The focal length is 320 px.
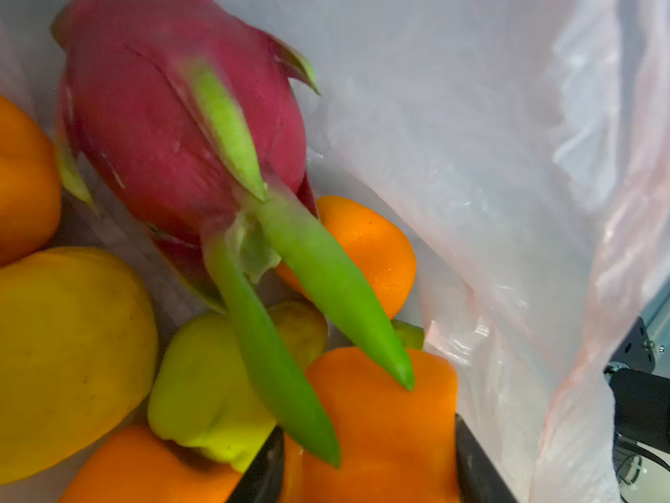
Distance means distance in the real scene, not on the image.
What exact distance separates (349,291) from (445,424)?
0.040 metres

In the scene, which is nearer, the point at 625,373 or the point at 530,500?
the point at 530,500

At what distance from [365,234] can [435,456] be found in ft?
0.312

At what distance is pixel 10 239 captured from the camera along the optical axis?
13.8cm

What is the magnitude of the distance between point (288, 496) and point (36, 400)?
3.53 inches

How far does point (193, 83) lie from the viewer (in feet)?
0.325

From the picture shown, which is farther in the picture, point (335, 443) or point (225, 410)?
point (225, 410)

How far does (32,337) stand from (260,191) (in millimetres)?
82

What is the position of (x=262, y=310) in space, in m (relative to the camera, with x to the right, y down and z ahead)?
(-0.019, 0.015, 0.089)

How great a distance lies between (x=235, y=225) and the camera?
0.331 feet

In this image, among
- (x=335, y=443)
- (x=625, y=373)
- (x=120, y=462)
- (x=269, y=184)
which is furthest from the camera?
(x=625, y=373)

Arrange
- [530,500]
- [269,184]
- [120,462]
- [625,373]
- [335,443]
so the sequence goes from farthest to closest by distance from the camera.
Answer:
[625,373] > [530,500] > [120,462] > [269,184] > [335,443]

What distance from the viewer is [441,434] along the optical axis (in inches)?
3.06

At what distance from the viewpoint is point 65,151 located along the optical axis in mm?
118

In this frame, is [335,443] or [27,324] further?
[27,324]

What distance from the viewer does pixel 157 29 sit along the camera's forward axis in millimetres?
106

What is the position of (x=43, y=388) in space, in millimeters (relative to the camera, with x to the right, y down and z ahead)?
(-91, 40, 113)

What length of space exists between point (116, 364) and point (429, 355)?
0.113 metres

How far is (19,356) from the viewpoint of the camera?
0.108m

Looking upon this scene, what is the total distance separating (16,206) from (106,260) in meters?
0.036

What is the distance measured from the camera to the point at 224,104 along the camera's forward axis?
0.321 feet

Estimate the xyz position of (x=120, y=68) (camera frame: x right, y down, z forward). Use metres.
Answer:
(-0.064, -0.052, 0.105)

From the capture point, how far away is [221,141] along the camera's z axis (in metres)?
0.097
